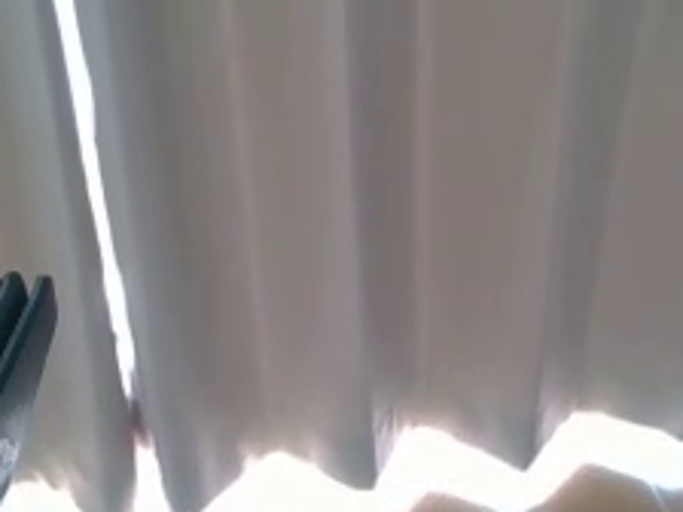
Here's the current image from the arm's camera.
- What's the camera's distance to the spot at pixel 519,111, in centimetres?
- roughly 79.5 centimetres
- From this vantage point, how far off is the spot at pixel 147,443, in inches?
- roughly 36.7 inches
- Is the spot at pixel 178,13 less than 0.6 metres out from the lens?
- no
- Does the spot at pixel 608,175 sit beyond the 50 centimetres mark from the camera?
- yes
